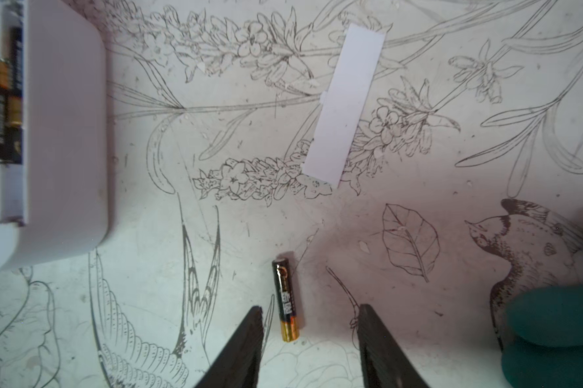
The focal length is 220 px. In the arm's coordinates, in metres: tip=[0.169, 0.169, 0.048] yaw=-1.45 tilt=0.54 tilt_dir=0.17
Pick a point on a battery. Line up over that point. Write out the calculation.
Battery: at (287, 300)
Spot straight below the gripper: (313, 286)
Error right in the image ~ -0.015 m
Error up in the image ~ -0.005 m
Image right, in the arm's axes = (cos(yaw), sin(yaw)) = (cos(-1.45), sin(-1.45)) = (0.121, -0.993)
Image up, in the arm's axes = (-sin(yaw), cos(yaw)) = (0.993, 0.121)
Move = error right * image right + error up * image up = -0.015 * (0.121, -0.993) + (-0.005) * (0.993, 0.121) = (-0.007, 0.014) m
Target = tip + move = (0.169, 0.169) + (-0.007, 0.014) = (0.162, 0.183) m
Length of the move = sqrt((-0.007)**2 + 0.014**2) = 0.016 m
Already lined up (within 0.02 m)? 0.016 < 0.02, so yes
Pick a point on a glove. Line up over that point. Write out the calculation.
Glove: at (563, 324)
Spot straight below the gripper: (313, 286)
Error right in the image ~ 0.133 m
Error up in the image ~ -0.011 m
Image right, in the arm's axes = (cos(yaw), sin(yaw)) = (cos(-1.45), sin(-1.45)) = (0.121, -0.993)
Image up, in the arm's axes = (-sin(yaw), cos(yaw)) = (0.993, 0.121)
Move = error right * image right + error up * image up = 0.133 * (0.121, -0.993) + (-0.011) * (0.993, 0.121) = (0.005, -0.133) m
Target = tip + move = (0.169, 0.169) + (0.005, -0.133) = (0.174, 0.036) m
Length of the move = sqrt(0.005**2 + (-0.133)**2) = 0.133 m
Already lined up (within 0.02 m)? 0.133 >= 0.02, so no
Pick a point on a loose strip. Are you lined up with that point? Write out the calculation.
Loose strip: at (344, 106)
Spot straight below the gripper: (313, 286)
Error right in the image ~ 0.019 m
Error up in the image ~ 0.105 m
Image right, in the arm's axes = (cos(yaw), sin(yaw)) = (cos(-1.45), sin(-1.45)) = (0.121, -0.993)
Image up, in the arm's axes = (-sin(yaw), cos(yaw)) = (0.993, 0.121)
Move = error right * image right + error up * image up = 0.019 * (0.121, -0.993) + 0.105 * (0.993, 0.121) = (0.107, -0.006) m
Target = tip + move = (0.169, 0.169) + (0.107, -0.006) = (0.276, 0.163) m
Length of the move = sqrt(0.107**2 + (-0.006)**2) = 0.107 m
Lined up (within 0.02 m)? 0.107 >= 0.02, so no
